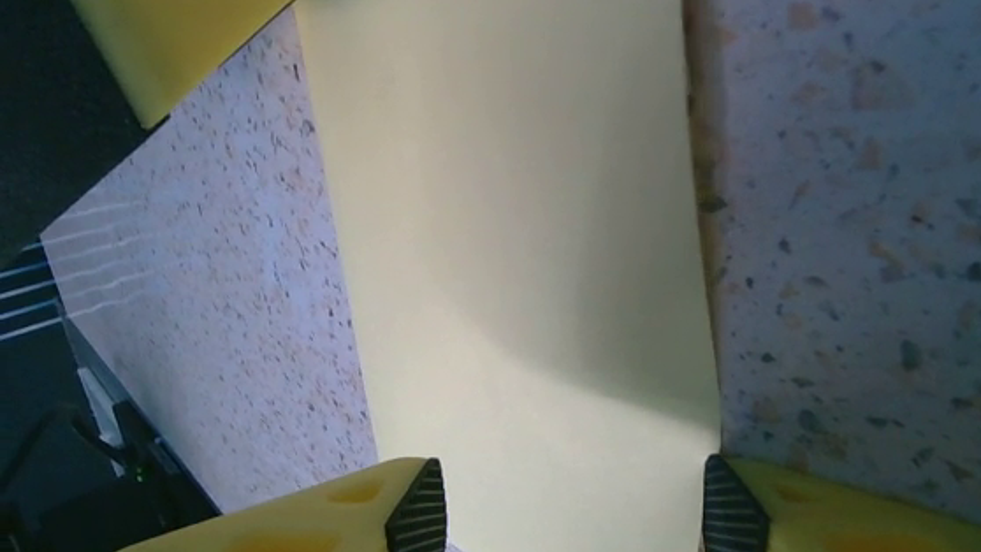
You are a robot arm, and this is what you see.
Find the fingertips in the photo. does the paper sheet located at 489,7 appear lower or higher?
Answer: Higher
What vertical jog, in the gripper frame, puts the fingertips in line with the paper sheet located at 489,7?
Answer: Up 58 mm
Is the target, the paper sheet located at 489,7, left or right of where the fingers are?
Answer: Left
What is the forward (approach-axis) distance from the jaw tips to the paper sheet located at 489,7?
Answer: 34 mm
